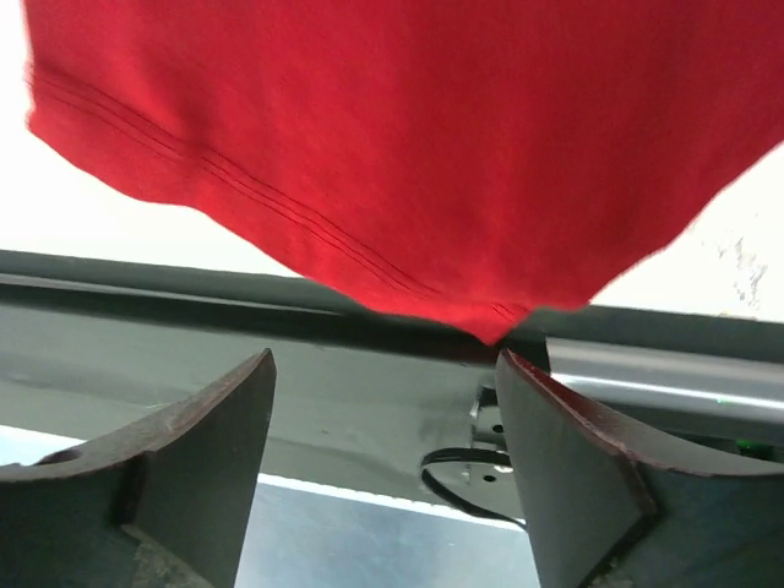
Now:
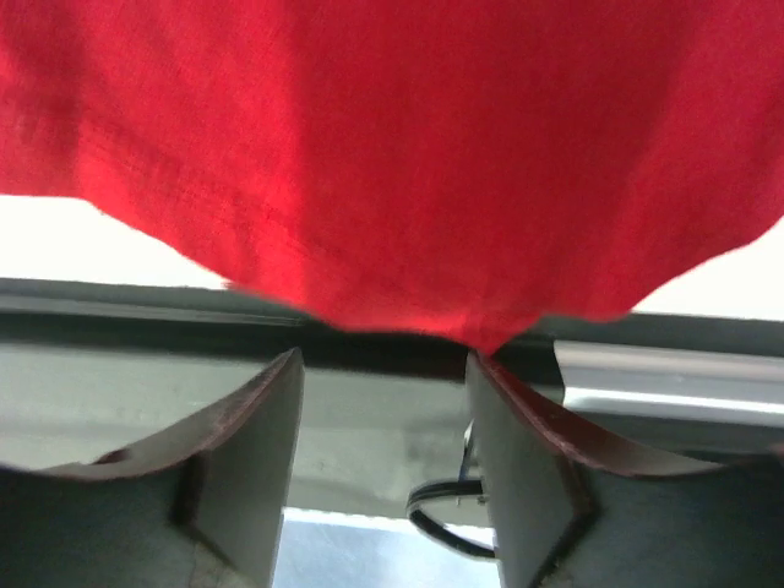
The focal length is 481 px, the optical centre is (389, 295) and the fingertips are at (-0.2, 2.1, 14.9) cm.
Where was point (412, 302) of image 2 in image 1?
[425, 291]
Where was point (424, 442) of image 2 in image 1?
[434, 417]
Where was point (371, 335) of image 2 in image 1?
[397, 321]
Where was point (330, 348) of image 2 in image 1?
[352, 328]
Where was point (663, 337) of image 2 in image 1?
[634, 337]
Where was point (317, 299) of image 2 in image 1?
[355, 288]
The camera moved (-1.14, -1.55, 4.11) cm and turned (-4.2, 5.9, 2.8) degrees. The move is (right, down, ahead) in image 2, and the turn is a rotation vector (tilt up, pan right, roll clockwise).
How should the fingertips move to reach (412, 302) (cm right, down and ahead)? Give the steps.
In image 1: (425, 291)
Lens distortion: small
With the camera's turn undone = (425, 291) rotated by (4.2, -5.9, -2.8) degrees = (374, 255)
Parallax in y = 255 - 302 = -47 px
Pixels from centre = 255 - 295 = -40 px
Depth = (focal length · move down - pixels from centre · move ahead) / parallax = (481 · (-1.55) - (-40) · 4.11) / (-47) = (-745.55 - (-164.4)) / (-47) = -581.15 / (-47) = 12.4 cm
Right of the camera = (x - centre x) · depth / focal length = (412 - 389) · 12.4 / 481 = 0.6 cm
Down from the camera = (y - centre y) · depth / focal length = (302 - 295) · 12.4 / 481 = 0.2 cm
Offset = (right, down, depth) - fingertips = (0.6, 0.2, 12.4) - (-0.2, 2.1, 14.9) = (0.8, -1.9, -2.5) cm
If I closed now, would that point be between the fingertips? no
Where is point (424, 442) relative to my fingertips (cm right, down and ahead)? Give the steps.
In image 1: (434, 417)
Lens distortion: small
With the camera's turn undone = (434, 417) rotated by (4.2, -5.9, -2.8) degrees = (389, 378)
Parallax in y = 378 - 442 = -64 px
Pixels from centre = 378 - 295 = 83 px
Depth = (focal length · move down - pixels from centre · move ahead) / parallax = (481 · (-1.55) - 83 · 4.11) / (-64) = (-745.55 - 341.13) / (-64) = -1086.68 / (-64) = 17.0 cm
Right of the camera = (x - centre x) · depth / focal length = (424 - 389) · 17.0 / 481 = 1.2 cm
Down from the camera = (y - centre y) · depth / focal length = (442 - 295) · 17.0 / 481 = 5.2 cm
Offset = (right, down, depth) - fingertips = (1.2, 5.2, 17.0) - (-0.2, 2.1, 14.9) = (1.4, 3.1, 2.1) cm
If I closed now, would that point be between the fingertips? no
